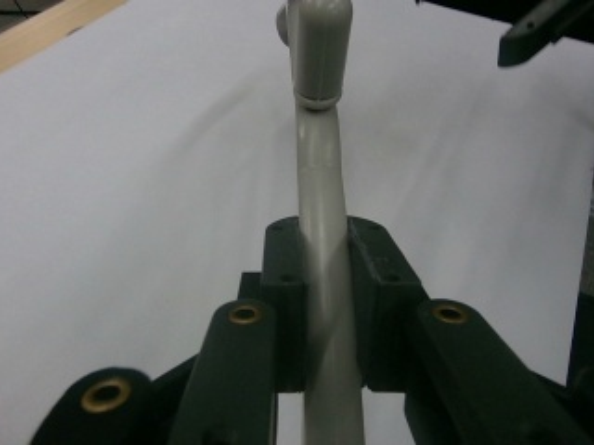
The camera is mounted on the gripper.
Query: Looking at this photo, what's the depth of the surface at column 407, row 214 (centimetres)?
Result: 29.7 centimetres.
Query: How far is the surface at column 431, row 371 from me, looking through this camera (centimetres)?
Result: 6.4 centimetres.
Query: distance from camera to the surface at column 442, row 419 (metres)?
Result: 0.063 metres.
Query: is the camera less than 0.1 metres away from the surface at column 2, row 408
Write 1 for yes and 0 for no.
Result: 0
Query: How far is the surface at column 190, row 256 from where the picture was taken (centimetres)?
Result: 26.3 centimetres.
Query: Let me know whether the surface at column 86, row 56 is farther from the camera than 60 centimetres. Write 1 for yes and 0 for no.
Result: 0
